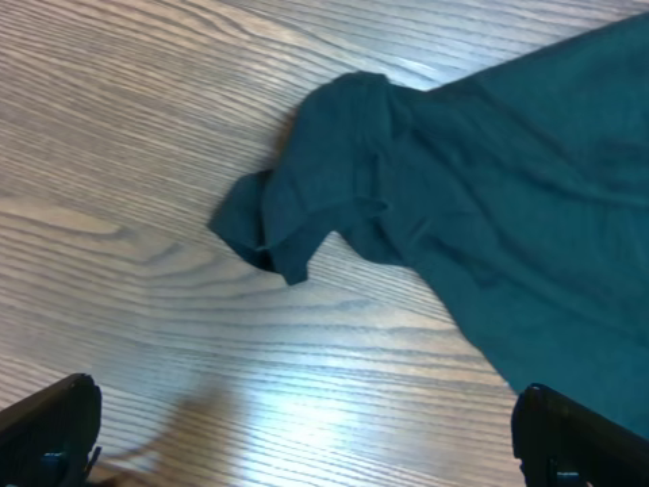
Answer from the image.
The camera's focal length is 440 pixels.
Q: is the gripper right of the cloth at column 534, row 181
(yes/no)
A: No.
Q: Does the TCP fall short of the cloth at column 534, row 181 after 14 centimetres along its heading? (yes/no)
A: Yes.
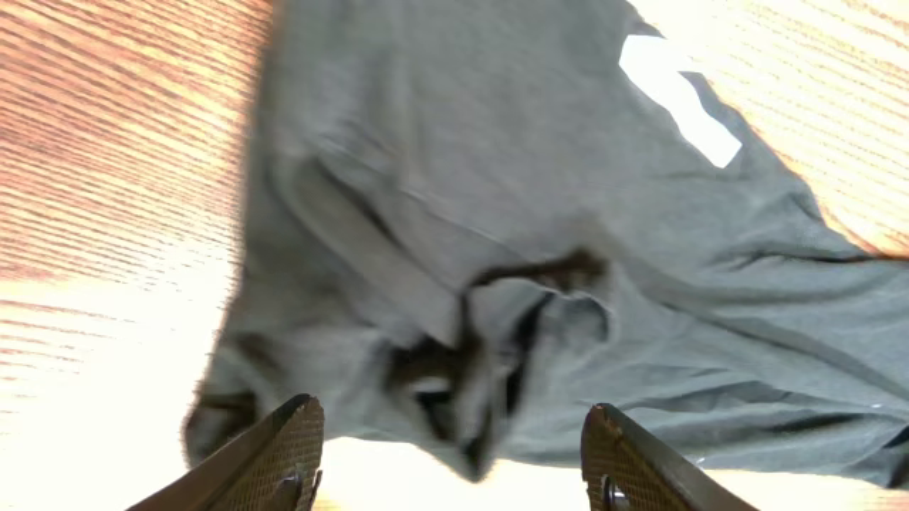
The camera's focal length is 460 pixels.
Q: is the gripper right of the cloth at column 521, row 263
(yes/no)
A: No.
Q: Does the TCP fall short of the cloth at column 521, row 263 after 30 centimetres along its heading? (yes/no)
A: No.
